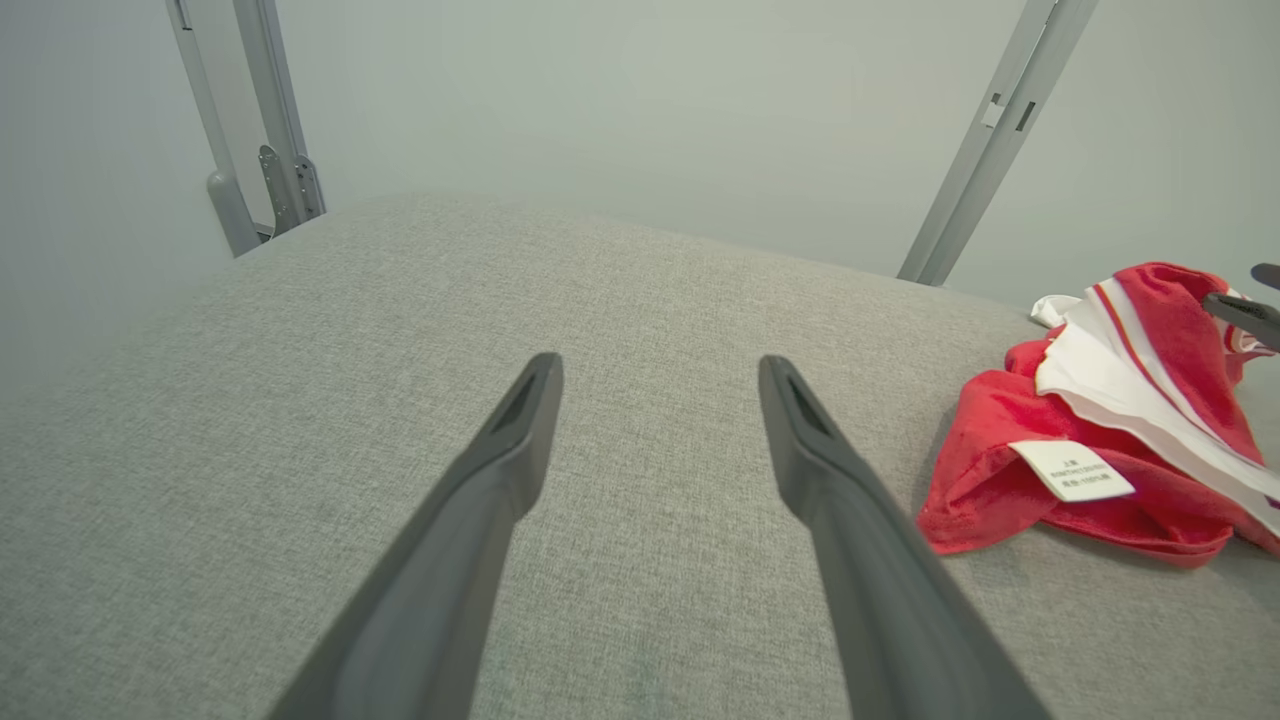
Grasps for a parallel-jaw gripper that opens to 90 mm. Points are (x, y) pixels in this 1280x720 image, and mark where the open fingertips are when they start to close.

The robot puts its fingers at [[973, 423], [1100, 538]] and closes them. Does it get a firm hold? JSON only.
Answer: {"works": false, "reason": "slips"}

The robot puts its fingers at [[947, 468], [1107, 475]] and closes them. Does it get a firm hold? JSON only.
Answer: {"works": true}

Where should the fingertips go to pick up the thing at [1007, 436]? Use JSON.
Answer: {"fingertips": [[1001, 401], [1102, 582]]}

